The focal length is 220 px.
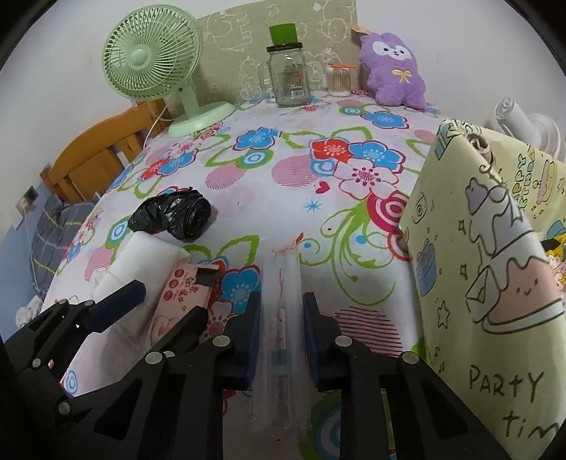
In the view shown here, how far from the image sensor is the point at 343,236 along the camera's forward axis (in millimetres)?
167

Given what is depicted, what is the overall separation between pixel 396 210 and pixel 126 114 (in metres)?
0.740

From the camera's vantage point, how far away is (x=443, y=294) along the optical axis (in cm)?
8.0

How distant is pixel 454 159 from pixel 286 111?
38.3cm

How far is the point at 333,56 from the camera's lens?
1.357ft

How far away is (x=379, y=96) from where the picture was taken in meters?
0.359

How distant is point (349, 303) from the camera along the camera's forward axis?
0.130 metres

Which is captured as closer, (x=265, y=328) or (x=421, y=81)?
(x=265, y=328)

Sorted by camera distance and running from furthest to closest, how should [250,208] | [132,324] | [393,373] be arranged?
[250,208] > [132,324] > [393,373]

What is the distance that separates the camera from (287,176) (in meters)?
0.232

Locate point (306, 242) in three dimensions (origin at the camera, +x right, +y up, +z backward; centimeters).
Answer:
(1.8, -0.9, -16.8)

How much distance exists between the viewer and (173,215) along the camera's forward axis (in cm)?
18.2

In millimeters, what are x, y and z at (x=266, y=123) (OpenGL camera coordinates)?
(-29, 188, -356)

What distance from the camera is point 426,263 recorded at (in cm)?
10.3

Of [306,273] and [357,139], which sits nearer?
[306,273]

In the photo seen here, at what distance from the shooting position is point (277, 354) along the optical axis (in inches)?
3.70

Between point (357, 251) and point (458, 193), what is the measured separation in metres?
0.094

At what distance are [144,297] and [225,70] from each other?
0.568m

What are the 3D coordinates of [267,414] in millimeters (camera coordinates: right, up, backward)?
(-7, -87, -77)

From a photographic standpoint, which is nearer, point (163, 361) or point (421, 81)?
point (163, 361)

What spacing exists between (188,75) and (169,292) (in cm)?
39.2

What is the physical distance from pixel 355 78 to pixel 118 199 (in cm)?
58.6

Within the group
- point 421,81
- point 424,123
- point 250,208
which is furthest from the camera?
point 421,81
